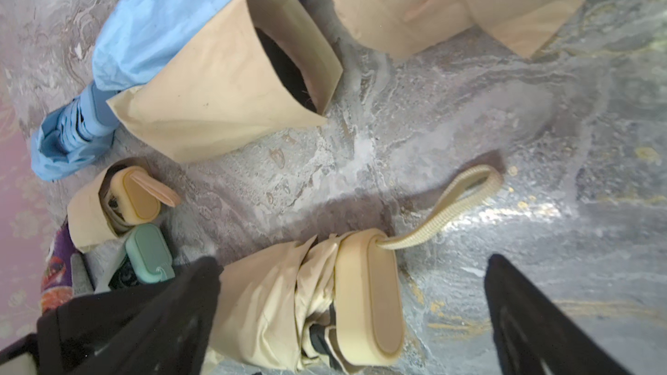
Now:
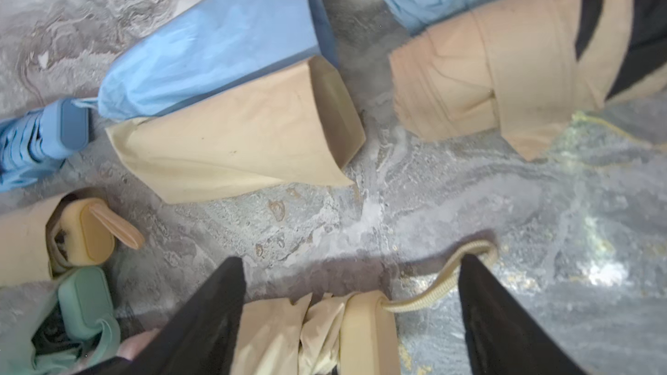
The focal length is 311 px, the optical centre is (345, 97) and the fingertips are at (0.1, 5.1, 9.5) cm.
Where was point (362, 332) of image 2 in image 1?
[354, 270]
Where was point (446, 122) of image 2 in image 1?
[402, 26]
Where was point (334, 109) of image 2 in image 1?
[305, 42]
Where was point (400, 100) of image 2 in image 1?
[342, 10]
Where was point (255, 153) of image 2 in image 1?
[223, 102]
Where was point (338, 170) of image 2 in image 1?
[303, 107]
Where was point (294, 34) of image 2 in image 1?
out of view
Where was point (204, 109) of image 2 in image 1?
[173, 65]
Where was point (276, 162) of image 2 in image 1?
[243, 108]
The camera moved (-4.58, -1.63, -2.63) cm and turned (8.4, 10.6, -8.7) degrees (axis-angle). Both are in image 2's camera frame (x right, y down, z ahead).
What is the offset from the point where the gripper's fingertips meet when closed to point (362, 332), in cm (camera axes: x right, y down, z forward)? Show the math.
Same point in image 1: (354, 270)
Lens distortion: small
Without the rotation = (354, 270) rotated by (-8.4, -10.6, 8.7) degrees = (261, 335)
Shift in x = 261 - 362 = -101 px
Pixels from centre = 261 - 345 = -84 px
Depth = (focal length * move right - pixels from centre * move ahead) / shift = (311 * (-4.58) - (-84) * (-2.63)) / (-101) = (-1424.38 - 220.92) / (-101) = -1645.3 / (-101) = 16.3 cm
Right of the camera: about 0.9 cm
Down from the camera: about 11.5 cm
From the fingertips = (right, down, depth) - fingertips = (0.9, 11.5, 16.3) - (0.1, 5.1, 9.5) = (0.8, 6.4, 6.8) cm
If I closed now, would that point be between the fingertips? no
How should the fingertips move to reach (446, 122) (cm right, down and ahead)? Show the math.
Same point in image 1: (402, 26)
Lens distortion: small
Without the rotation = (402, 26) rotated by (-8.4, -10.6, 8.7) degrees = (350, 78)
Shift in x = 350 - 446 = -96 px
Pixels from centre = 350 - 345 = 5 px
Depth = (focal length * move right - pixels from centre * move ahead) / shift = (311 * (-4.58) - 5 * (-2.63)) / (-96) = (-1424.38 - (-13.15)) / (-96) = -1411.23 / (-96) = 14.7 cm
Right of the camera = (x - centre x) * depth / focal length = (446 - 345) * 14.7 / 311 = 4.8 cm
Down from the camera = (y - centre y) * depth / focal length = (122 - 97) * 14.7 / 311 = 1.2 cm
From the fingertips = (right, down, depth) - fingertips = (4.8, 1.2, 14.7) - (0.1, 5.1, 9.5) = (4.7, -3.9, 5.2) cm
If I closed now, would that point be between the fingertips? no
